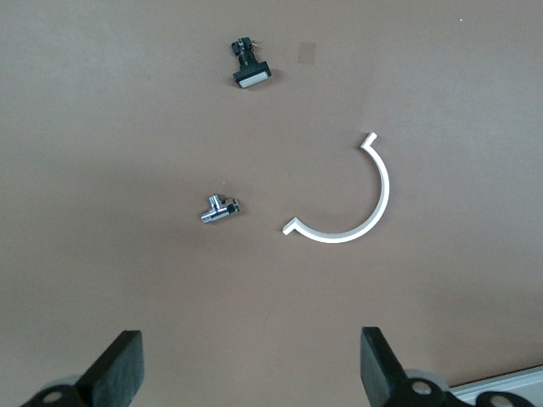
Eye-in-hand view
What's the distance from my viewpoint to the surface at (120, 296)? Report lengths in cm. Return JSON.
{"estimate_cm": 61.5}
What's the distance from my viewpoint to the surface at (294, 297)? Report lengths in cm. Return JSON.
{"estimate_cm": 58.8}
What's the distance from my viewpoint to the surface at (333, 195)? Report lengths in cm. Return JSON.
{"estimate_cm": 55.6}
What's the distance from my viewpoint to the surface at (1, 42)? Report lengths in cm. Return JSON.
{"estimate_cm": 56.0}
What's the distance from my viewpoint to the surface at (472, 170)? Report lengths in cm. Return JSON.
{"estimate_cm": 53.1}
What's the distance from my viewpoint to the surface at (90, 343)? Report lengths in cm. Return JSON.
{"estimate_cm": 63.4}
